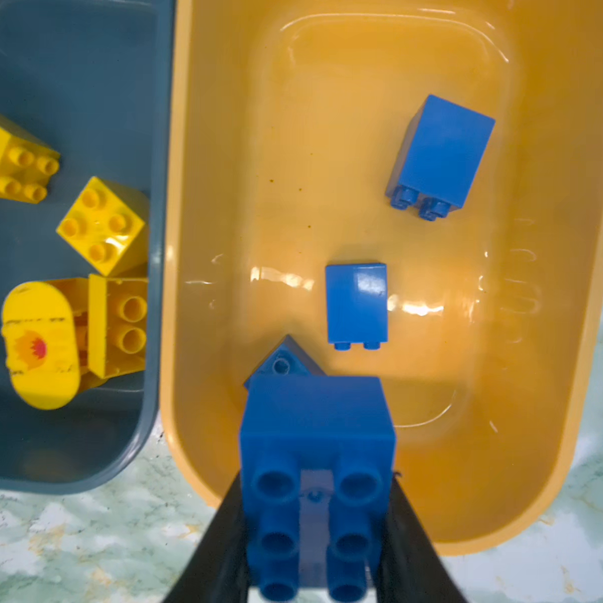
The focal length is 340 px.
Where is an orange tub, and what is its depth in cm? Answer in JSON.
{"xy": [302, 82], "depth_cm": 18.1}
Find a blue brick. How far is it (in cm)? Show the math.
Location: (356, 281)
Edge pixels: (356, 264), (357, 342)
Apparent size = √((357 − 356)² + (342 − 264)²) = 78 px
True size ≈ 3.8 cm
Depth = focal length × true size ÷ apparent size = 340 × 3.8 ÷ 78 = 16.6 cm
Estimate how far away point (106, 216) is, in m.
0.16
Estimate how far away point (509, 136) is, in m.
0.17
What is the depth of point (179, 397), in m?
0.14
